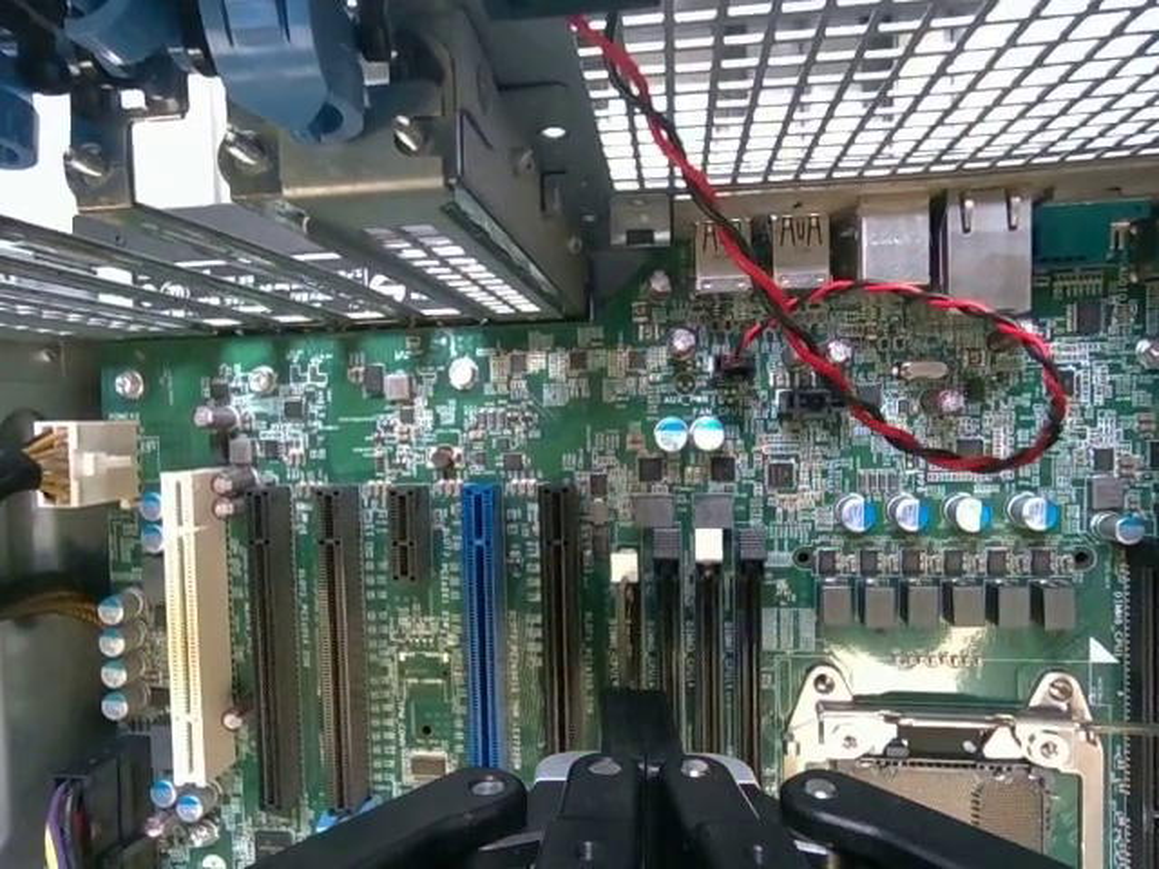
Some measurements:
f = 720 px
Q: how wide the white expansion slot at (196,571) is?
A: 16 mm
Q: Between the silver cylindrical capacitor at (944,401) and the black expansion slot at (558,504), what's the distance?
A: 96 mm
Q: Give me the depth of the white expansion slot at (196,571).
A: 191 mm
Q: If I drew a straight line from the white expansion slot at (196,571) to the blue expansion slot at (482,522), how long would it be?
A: 79 mm
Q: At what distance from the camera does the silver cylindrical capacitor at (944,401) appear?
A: 167 mm
